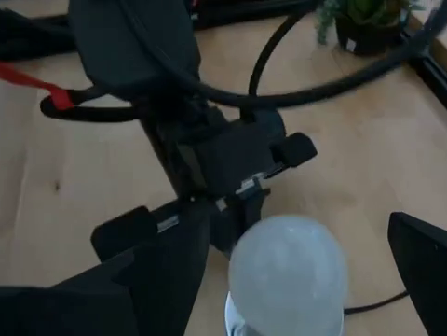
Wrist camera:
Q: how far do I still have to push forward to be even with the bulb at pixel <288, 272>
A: 16 mm
